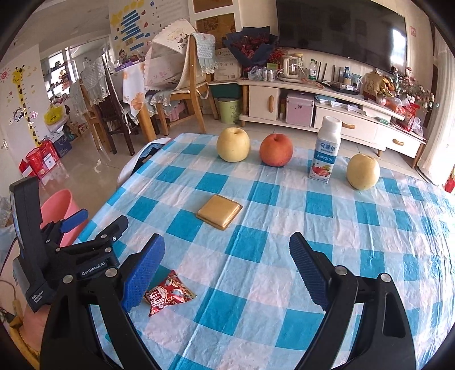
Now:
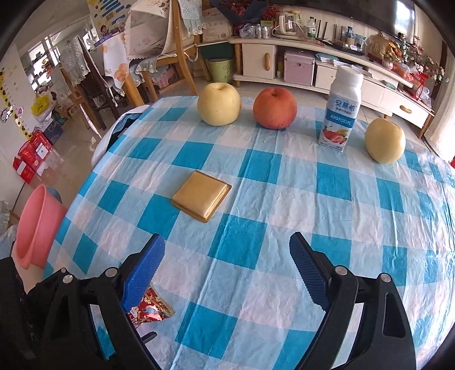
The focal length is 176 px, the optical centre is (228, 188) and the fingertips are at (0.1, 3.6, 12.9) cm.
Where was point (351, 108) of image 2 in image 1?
[332, 148]
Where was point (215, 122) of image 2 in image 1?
[230, 159]
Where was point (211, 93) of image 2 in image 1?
[229, 136]
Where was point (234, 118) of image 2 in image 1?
[244, 157]
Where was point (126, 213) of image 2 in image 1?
[156, 222]
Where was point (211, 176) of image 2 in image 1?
[227, 199]
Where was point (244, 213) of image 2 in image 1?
[251, 225]
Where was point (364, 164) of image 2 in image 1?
[345, 191]
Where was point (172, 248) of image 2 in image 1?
[196, 248]
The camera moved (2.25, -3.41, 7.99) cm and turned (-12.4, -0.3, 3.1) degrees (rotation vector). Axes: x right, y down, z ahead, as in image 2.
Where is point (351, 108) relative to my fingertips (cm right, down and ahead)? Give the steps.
In image 1: (332, 148)
Lens distortion: too large to triangulate
Depth ≈ 17.7 cm
Right of the camera ≈ 16.7 cm
Down from the camera ≈ -11.0 cm
From the fingertips = (right, down, depth) − fingertips = (16.7, -11.0, 17.7) − (0.1, 3.6, 12.9) = (16.6, -14.6, 4.8) cm
Would closing now pinch that exact spot? no
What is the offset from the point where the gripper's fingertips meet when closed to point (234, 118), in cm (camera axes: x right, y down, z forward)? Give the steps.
In image 1: (244, 157)
Lens distortion: small
Without the rotation = (244, 157) rotated by (12.4, 0.3, -3.1) degrees = (243, 115)
Shift in x = 243 − 234 = 9 px, too small to triangulate
Depth ≈ 29.0 cm
Right of the camera ≈ 0.9 cm
Down from the camera ≈ -12.2 cm
From the fingertips = (right, down, depth) − fingertips = (0.9, -12.2, 29.0) − (0.1, 3.6, 12.9) = (0.8, -15.8, 16.1) cm
Would closing now pinch that exact spot? no
